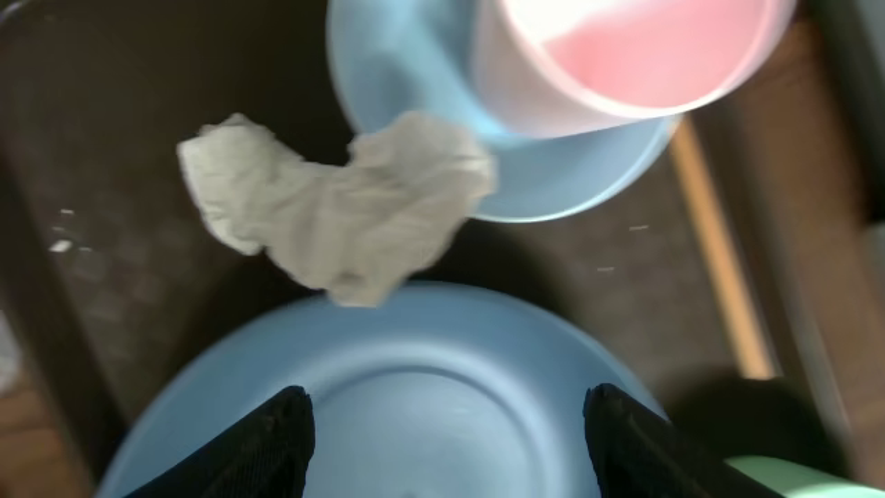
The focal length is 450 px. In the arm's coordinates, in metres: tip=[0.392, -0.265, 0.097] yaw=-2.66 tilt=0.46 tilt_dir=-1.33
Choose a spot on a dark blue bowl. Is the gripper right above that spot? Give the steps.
Dark blue bowl: pixel (443, 365)
Going straight down, the gripper lands at: (417, 331)
Gap right in the image ≈ 0.012 m
Gap up in the image ≈ -0.016 m
Image right, in the arm's axes = (cos(yaw), sin(yaw)) = (cos(-2.66), sin(-2.66)) = (-0.886, -0.463)
Image up, in the arm's axes = (-sin(yaw), cos(yaw)) = (0.463, -0.886)
Move = gap right × image right + gap up × image up = 0.012 × (-0.886, -0.463) + (-0.016) × (0.463, -0.886) = (-0.018, 0.009) m
New position = tip + move = (0.392, -0.265) + (-0.018, 0.009) = (0.374, -0.256) m
Distance to move = √((-0.018)² + 0.009²) = 0.02012 m
Lined up (within 0.02 m)? 0.02012 ≥ 0.02, so no
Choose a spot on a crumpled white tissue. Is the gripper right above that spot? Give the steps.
Crumpled white tissue: pixel (333, 208)
Going straight down, the gripper lands at: (417, 331)
Gap right in the image ≈ -0.029 m
Gap up in the image ≈ 0.047 m
Image right, in the arm's axes = (cos(yaw), sin(yaw)) = (cos(-2.66), sin(-2.66)) = (-0.886, -0.463)
Image up, in the arm's axes = (-sin(yaw), cos(yaw)) = (0.463, -0.886)
Move = gap right × image right + gap up × image up = -0.029 × (-0.886, -0.463) + 0.047 × (0.463, -0.886) = (0.047, -0.028) m
New position = tip + move = (0.392, -0.265) + (0.047, -0.028) = (0.439, -0.293) m
Distance to move = √(0.047² + (-0.028)²) = 0.055 m
Lined up (within 0.02 m)? 0.055 ≥ 0.02, so no
